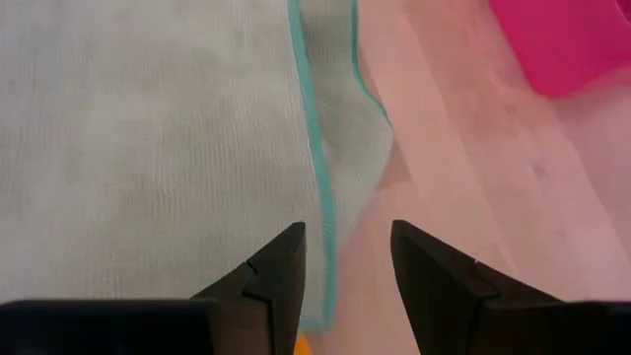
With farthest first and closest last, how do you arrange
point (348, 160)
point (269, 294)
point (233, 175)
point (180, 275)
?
point (348, 160) > point (233, 175) > point (180, 275) > point (269, 294)

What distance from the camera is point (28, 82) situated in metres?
0.154

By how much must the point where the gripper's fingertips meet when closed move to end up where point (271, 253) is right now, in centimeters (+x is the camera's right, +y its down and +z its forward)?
(-2.2, 0.0, -3.0)

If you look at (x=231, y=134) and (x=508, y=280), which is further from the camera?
(x=231, y=134)

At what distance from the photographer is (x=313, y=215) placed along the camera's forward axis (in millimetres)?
153

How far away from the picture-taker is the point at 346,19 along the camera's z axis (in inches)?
8.36

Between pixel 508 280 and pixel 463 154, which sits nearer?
pixel 508 280

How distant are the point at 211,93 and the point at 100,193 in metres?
0.072

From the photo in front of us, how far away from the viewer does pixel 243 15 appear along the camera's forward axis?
0.190m

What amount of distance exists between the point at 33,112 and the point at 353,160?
0.534 ft

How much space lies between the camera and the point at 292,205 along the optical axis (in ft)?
0.499

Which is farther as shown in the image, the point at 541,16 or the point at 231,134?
the point at 541,16

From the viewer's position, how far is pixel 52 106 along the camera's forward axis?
0.503 feet

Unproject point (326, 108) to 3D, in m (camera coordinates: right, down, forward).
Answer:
(0.006, -0.042, 0.194)

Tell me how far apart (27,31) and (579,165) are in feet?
1.182

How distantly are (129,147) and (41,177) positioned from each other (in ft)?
0.126

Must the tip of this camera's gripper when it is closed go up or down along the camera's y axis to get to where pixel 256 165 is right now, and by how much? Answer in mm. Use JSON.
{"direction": "up", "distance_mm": 25}

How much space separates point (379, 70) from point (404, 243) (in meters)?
0.155

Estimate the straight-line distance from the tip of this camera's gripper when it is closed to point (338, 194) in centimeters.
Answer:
7.1

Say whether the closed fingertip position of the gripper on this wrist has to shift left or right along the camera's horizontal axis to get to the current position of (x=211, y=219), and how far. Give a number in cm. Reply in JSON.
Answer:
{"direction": "left", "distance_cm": 5.8}

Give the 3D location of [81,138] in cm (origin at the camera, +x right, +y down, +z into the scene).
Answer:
(-11.2, -1.9, 15.1)

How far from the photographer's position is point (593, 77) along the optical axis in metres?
0.206

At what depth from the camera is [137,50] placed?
0.558ft

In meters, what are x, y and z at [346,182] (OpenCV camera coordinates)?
(0.017, 0.002, 0.182)

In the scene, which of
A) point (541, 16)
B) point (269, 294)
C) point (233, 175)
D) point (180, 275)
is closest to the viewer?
point (269, 294)

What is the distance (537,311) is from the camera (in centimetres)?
4.5

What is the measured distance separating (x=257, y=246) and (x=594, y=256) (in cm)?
23.3
